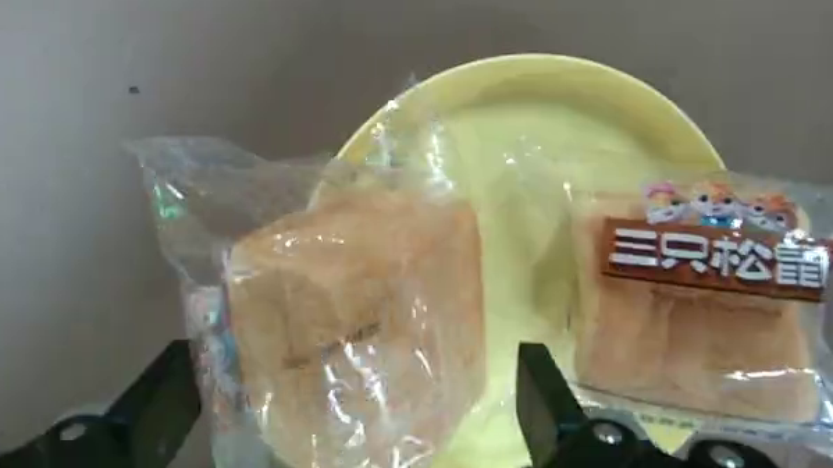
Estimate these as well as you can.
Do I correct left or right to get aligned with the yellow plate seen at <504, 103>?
Right, judging by the image.

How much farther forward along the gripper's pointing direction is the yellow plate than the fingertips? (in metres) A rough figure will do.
0.07 m along the approach axis.

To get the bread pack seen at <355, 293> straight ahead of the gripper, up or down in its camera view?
Up, in its own frame.

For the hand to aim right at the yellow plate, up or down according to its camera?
Camera frame says up.

